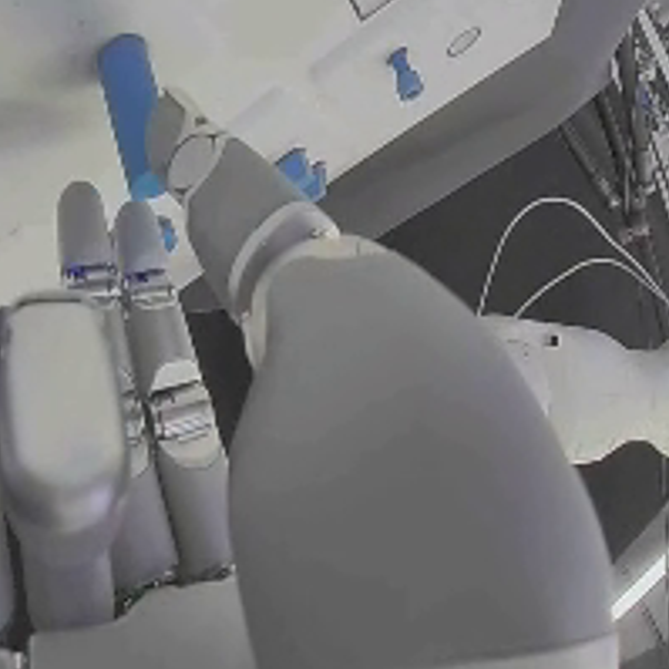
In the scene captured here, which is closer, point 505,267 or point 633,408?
point 633,408

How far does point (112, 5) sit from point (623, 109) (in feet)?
2.674

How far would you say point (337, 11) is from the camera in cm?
16.9

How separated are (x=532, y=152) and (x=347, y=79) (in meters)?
0.615

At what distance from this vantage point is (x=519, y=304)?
0.755 meters

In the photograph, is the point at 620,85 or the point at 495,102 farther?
the point at 620,85

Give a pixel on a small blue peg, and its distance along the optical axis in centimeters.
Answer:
[129,115], 11.0 centimeters

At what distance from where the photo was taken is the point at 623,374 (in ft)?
1.355

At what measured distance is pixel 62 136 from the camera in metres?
0.148

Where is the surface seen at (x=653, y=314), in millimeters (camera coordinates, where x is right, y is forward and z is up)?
(553, 686, 21)

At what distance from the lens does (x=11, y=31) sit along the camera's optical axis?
0.096 meters

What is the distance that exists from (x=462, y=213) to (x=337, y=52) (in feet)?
1.988

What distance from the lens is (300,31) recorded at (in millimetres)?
171

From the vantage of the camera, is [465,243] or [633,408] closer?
[633,408]

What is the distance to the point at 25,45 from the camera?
103 mm

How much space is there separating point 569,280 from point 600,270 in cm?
5.7

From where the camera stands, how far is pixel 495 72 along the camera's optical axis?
1.072 feet

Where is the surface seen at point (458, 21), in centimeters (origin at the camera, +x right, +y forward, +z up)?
(7.1, 21.9, 13.3)
